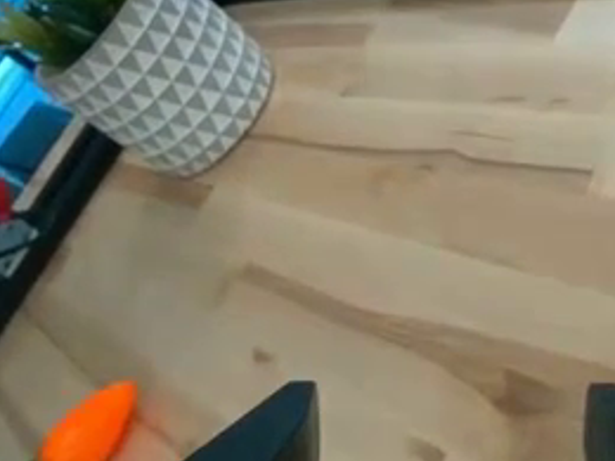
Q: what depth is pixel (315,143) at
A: From the viewpoint of this photo, pixel (315,143) is 533 millimeters away.
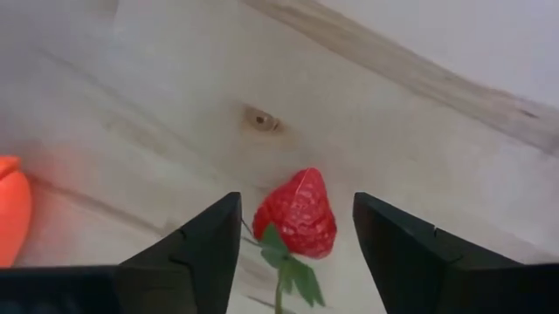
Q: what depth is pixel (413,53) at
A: From the viewpoint of this photo, pixel (413,53) is 106 millimeters away.
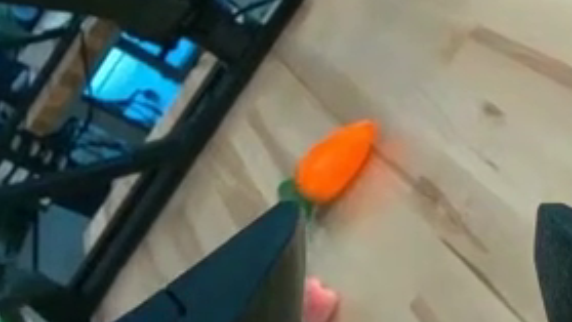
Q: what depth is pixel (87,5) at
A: From the viewpoint of this photo, pixel (87,5) is 643 millimeters away.
